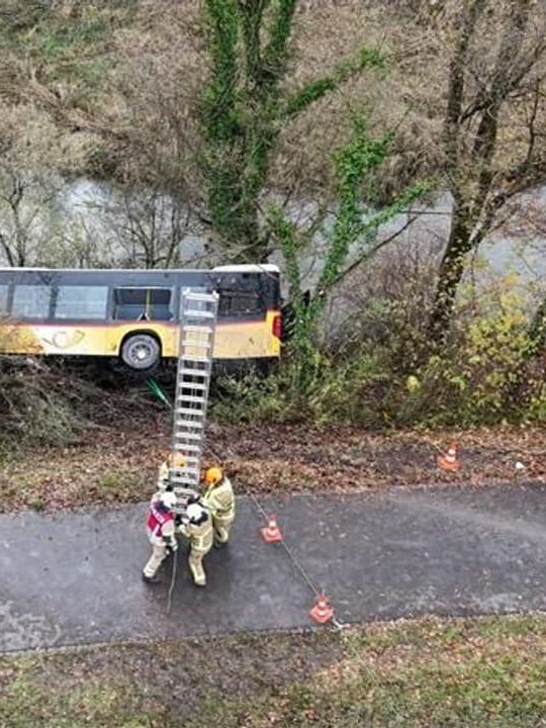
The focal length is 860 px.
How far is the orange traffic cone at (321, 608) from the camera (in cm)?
935.9
